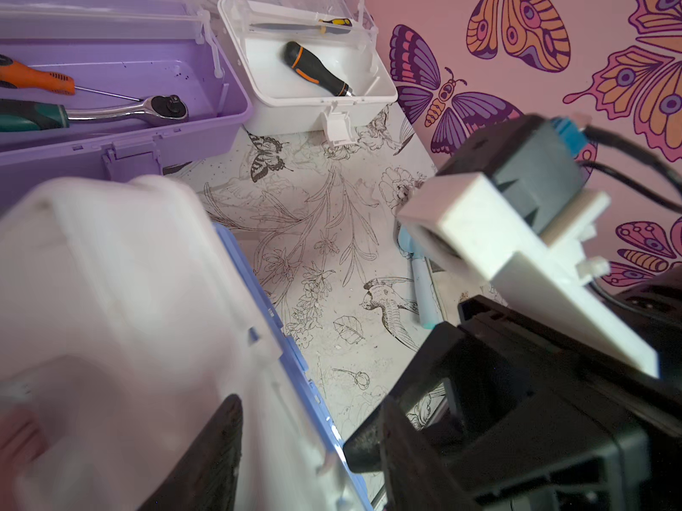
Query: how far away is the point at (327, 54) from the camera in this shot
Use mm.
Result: Around 484 mm.
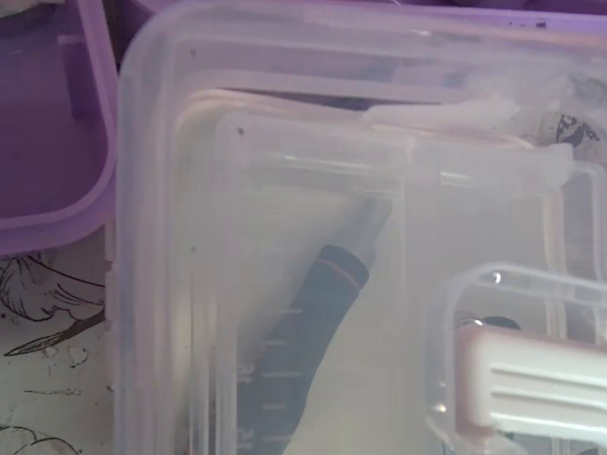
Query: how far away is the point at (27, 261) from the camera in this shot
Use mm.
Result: Around 183 mm.
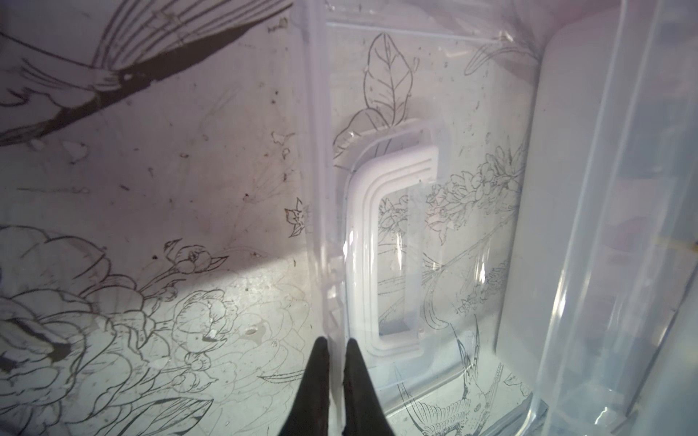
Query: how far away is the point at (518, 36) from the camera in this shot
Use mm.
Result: Around 148 mm.
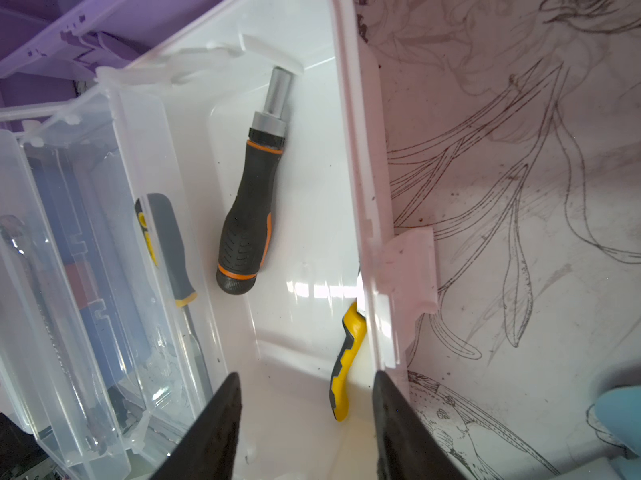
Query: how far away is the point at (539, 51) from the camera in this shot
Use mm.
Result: Around 125 mm.
